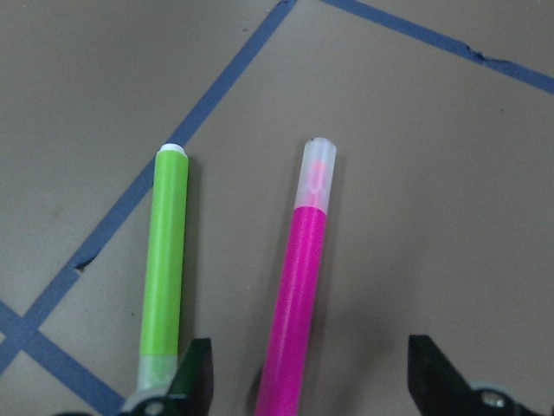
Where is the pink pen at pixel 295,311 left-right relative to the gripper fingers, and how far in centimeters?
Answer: 0.5 to the left
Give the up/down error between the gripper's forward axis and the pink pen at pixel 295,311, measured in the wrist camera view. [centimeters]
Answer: 1.4 up
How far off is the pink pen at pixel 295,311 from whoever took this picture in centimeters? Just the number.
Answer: 16.7
